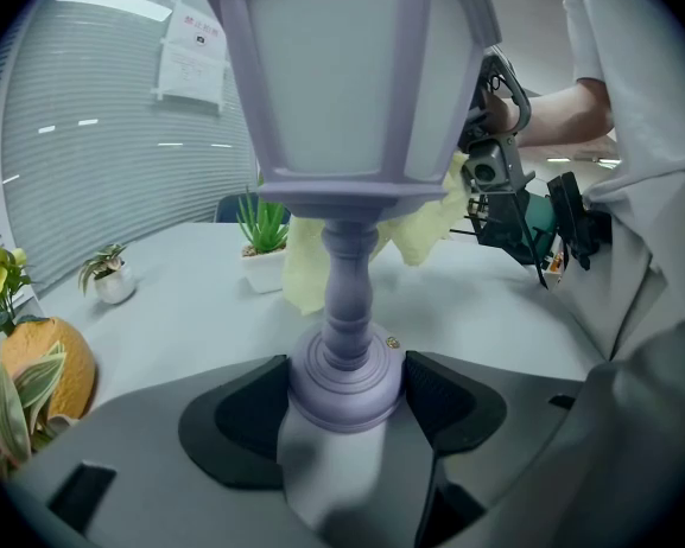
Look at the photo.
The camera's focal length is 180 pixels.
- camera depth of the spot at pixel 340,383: 8.3cm.
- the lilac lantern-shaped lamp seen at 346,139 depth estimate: 2.9cm.
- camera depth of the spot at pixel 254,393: 5.9cm.
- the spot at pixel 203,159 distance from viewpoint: 57.9cm.
